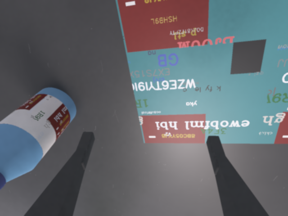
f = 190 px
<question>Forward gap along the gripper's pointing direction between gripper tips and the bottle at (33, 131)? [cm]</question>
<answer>2.7 cm</answer>
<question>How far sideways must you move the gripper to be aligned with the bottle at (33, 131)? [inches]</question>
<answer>Left: 4.1 in</answer>
